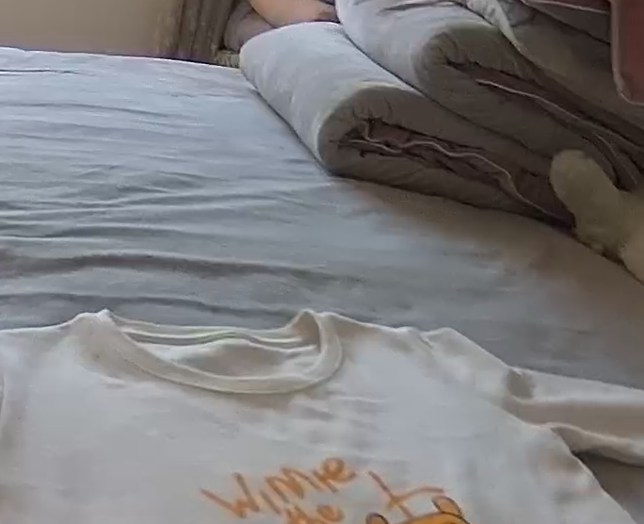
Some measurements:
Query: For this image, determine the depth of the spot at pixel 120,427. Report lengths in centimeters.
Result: 31.1
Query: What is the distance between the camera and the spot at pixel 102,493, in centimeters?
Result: 26.9
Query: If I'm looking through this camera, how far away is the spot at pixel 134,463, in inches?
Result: 11.4
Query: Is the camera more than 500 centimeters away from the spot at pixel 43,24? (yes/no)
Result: No
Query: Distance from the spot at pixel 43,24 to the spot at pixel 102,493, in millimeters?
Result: 2307
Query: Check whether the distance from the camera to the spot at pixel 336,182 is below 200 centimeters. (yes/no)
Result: Yes
